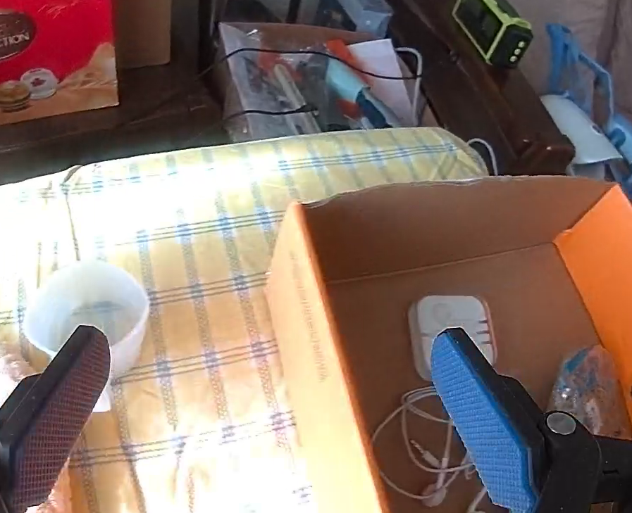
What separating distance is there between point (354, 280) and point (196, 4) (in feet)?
2.534

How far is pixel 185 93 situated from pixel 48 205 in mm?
411

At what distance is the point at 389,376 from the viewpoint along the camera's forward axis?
271 millimetres

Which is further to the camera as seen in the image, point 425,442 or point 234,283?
point 234,283

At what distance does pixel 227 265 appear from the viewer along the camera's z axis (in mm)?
288

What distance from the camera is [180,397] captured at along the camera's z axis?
23.5 centimetres

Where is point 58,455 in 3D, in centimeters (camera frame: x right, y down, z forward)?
(-5.1, 4.3, 7.1)

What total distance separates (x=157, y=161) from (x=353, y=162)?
16.4 centimetres

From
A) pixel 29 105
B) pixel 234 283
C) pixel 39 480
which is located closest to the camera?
pixel 39 480

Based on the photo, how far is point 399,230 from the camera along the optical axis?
267 mm

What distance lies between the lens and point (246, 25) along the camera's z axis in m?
0.638

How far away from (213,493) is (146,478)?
3.7 cm

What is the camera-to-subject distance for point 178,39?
2.208 feet

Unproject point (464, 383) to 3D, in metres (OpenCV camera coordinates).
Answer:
(0.035, 0.030, 0.094)

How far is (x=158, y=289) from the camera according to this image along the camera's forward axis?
0.266 metres

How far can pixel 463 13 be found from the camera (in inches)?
24.06

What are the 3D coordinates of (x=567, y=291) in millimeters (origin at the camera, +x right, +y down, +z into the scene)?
(232, 37, 353)

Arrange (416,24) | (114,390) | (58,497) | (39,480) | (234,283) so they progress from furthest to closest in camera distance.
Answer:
1. (416,24)
2. (234,283)
3. (114,390)
4. (58,497)
5. (39,480)

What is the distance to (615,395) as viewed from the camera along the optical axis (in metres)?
0.291

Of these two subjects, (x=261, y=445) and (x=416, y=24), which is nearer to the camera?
(x=261, y=445)

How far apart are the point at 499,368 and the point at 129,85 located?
628 mm

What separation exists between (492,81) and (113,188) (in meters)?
0.538

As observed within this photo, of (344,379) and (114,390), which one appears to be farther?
(114,390)
